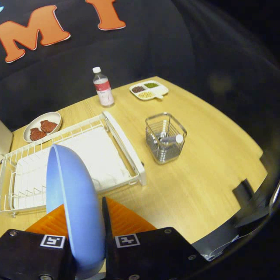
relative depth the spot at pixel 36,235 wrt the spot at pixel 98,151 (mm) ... -343
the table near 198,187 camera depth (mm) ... 292
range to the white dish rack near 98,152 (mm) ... 390
